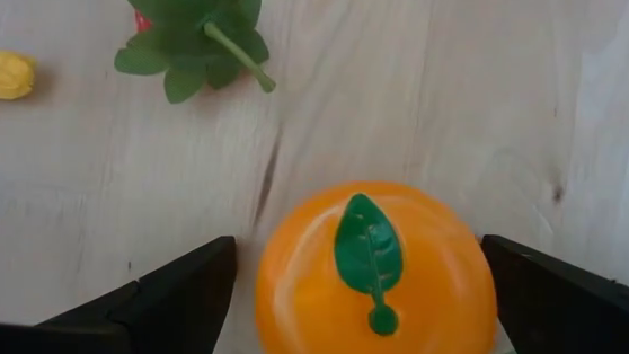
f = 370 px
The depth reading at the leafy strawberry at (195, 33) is 3.4 inches.
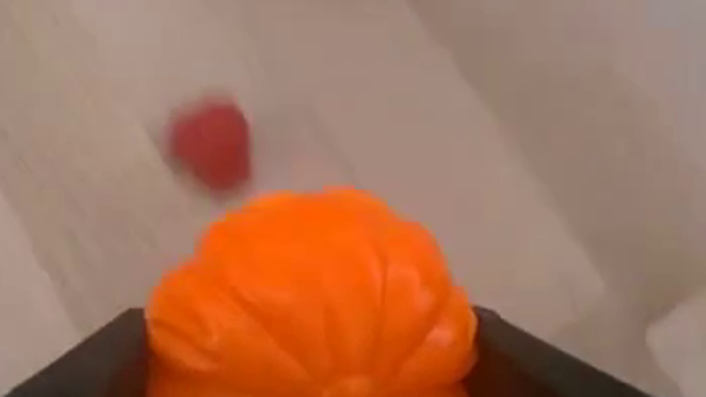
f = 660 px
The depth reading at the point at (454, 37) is 8.7 inches.
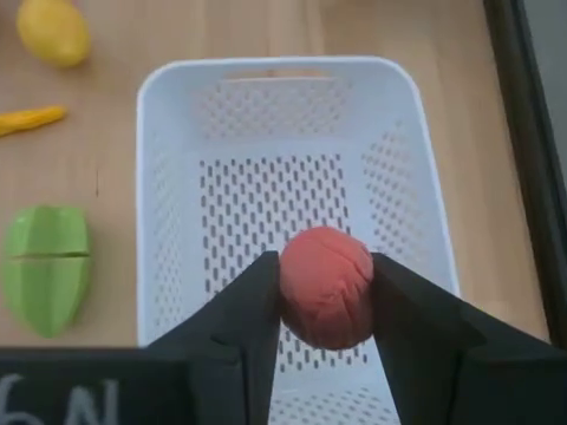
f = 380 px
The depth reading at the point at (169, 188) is 9.0 inches.
